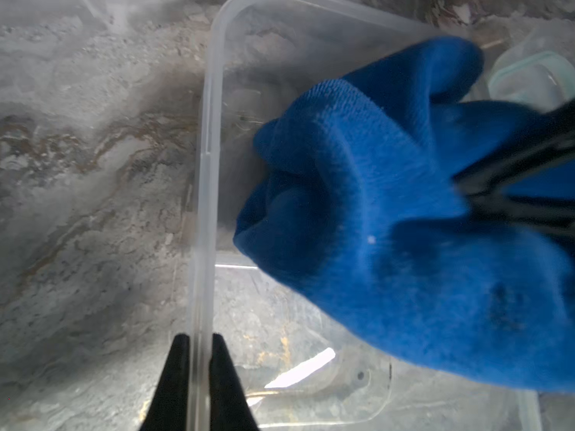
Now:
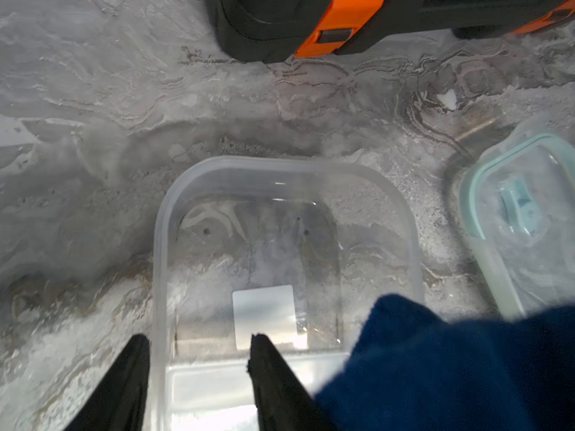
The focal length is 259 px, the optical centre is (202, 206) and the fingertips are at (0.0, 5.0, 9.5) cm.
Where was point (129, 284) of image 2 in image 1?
[136, 144]
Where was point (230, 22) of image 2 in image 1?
out of view
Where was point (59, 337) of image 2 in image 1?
[51, 192]
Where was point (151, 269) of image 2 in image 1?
[162, 130]
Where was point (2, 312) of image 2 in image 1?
out of view
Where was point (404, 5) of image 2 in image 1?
out of view
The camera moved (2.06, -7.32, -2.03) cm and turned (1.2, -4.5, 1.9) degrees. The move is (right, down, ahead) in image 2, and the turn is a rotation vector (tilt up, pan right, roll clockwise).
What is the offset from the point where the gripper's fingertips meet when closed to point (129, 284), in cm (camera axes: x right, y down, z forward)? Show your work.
Same point in image 1: (136, 144)
Lens distortion: small
Without the rotation = (136, 144) rotated by (-1.2, 4.5, -1.9) degrees = (156, 153)
Disparity in y = 153 - 284 = -131 px
Pixels from centre = 153 - 206 = -53 px
Depth = (focal length * move down - pixels from centre * move ahead) / disparity = (259 * (-7.32) - (-53) * (-2.03)) / (-131) = (-1895.88 - 107.59) / (-131) = -2003.47 / (-131) = 15.3 cm
Right of the camera ≈ -4.3 cm
Down from the camera ≈ 4.4 cm
Offset = (right, down, depth) - fingertips = (-4.3, 4.4, 15.3) - (0.0, 5.0, 9.5) = (-4.3, -0.6, 5.8) cm
Between the fingers? no
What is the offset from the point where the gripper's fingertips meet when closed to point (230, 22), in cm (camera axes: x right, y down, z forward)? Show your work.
Same point in image 1: out of view, so can't triangulate
Depth by eye ≈ 15.8 cm
Right of the camera ≈ 1.8 cm
Down from the camera ≈ -10.5 cm
Offset = (right, down, depth) - fingertips = (1.8, -10.5, 15.8) - (0.0, 5.0, 9.5) = (1.8, -15.5, 6.3) cm
Between the fingers? no
